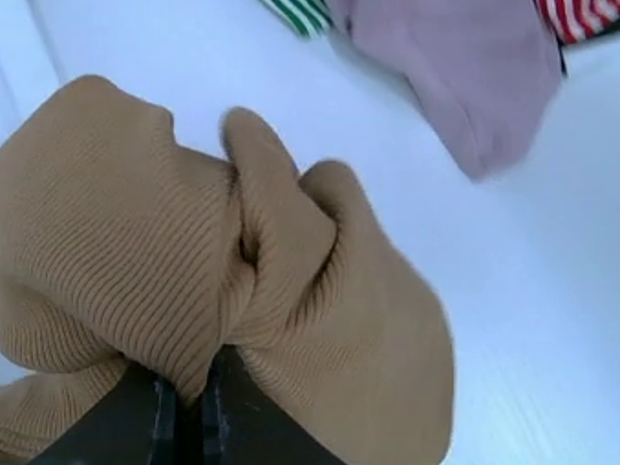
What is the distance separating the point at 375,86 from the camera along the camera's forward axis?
454mm

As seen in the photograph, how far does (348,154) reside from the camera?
43.7cm

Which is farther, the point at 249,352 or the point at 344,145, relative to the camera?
the point at 344,145

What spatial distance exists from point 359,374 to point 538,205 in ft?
1.014

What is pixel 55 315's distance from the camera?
5.28 inches

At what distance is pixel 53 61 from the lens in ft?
1.394

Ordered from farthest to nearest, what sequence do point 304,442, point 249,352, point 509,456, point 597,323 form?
point 597,323
point 509,456
point 249,352
point 304,442

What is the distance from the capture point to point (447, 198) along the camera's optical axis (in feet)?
1.437

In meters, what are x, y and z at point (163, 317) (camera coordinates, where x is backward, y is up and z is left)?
(-0.121, -0.015, 0.025)

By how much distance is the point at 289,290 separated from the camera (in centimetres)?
14.1

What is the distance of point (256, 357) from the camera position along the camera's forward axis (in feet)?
0.443

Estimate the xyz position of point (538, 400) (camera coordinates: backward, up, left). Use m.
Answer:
(-0.408, -0.092, -0.124)

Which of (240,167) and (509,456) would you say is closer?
(240,167)

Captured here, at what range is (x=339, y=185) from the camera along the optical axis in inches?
6.84

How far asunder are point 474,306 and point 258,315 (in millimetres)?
303

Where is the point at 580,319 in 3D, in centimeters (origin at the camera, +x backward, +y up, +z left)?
(-42.7, -5.0, -15.2)

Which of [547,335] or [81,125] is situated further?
[547,335]

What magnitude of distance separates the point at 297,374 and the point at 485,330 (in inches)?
11.41

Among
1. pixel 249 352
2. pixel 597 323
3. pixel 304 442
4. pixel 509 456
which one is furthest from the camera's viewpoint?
pixel 597 323

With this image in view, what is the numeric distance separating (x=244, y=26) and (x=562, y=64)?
20.1 cm

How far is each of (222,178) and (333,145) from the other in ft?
0.985

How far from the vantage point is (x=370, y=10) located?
420mm

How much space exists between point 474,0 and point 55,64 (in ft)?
0.836
